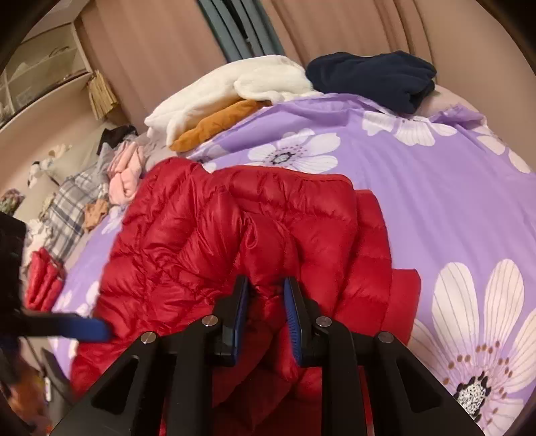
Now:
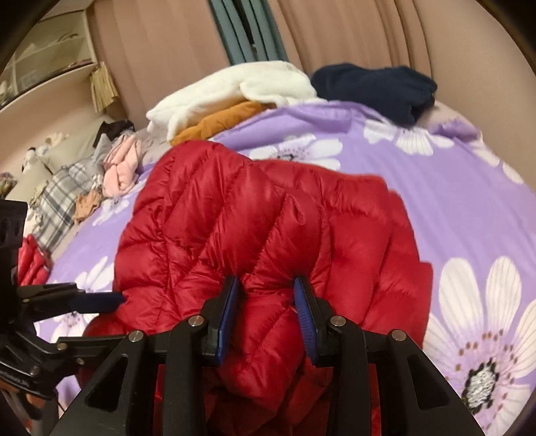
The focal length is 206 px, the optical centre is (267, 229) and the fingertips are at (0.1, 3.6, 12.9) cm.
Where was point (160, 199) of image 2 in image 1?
[142, 216]
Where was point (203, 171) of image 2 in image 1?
[180, 192]
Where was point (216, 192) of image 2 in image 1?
[189, 213]
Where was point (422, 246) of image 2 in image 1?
[418, 249]
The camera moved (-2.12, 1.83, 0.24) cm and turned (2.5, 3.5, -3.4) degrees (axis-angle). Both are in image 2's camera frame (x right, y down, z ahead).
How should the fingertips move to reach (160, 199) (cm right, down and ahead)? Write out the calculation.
Same point in image 1: (142, 216)
Lens distortion: too large to triangulate
Depth by eye ~ 13.6 cm
Right of the camera ~ -7.9 cm
Down from the camera ~ -2.2 cm
From the fingertips = (right, down, depth) - fingertips = (-7.9, -2.2, 13.6) - (0.1, 3.6, 12.9) = (-8.0, -5.8, 0.7) cm
Would the fingertips close on that exact spot? no
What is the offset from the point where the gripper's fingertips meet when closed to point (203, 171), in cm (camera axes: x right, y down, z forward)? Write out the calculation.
Same point in image 1: (180, 192)
Lens distortion: small
Corrected for the turn = (180, 192) rotated by (-2.5, -3.5, 3.4) degrees = (168, 195)
Disparity in x = 168 - 203 = -35 px
Pixels from centre = 168 - 267 = -99 px
Depth = (focal length * move right - pixels from centre * move ahead) / disparity = (206 * (-2.12) - (-99) * 0.24) / (-35) = (-436.72 - (-23.76)) / (-35) = -412.96 / (-35) = 11.8 cm
Right of the camera ~ -3.9 cm
Down from the camera ~ -3.6 cm
From the fingertips = (right, down, depth) - fingertips = (-3.9, -3.6, 11.8) - (0.1, 3.6, 12.9) = (-4.0, -7.2, -1.1) cm
Would the fingertips close on that exact spot? no
